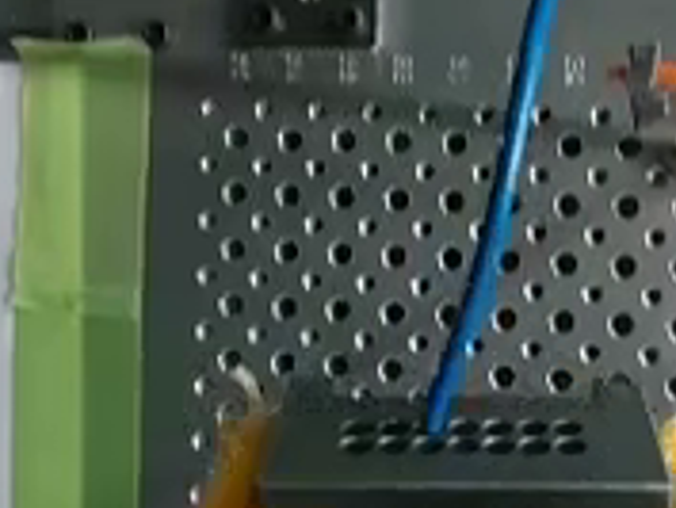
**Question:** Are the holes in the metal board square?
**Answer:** No, the holes in the board are round.

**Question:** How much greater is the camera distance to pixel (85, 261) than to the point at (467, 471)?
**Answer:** about 32.4 centimetres

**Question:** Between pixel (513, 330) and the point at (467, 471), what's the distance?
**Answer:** about 28.5 centimetres

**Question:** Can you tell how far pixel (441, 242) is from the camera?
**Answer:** about 40.0 centimetres

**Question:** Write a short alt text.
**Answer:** A cable runs down to a dark block with two rows of holes, in front of a perforated metal board.

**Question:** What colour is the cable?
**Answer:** Blue

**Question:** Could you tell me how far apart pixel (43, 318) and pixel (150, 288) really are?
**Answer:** about 4.4 centimetres

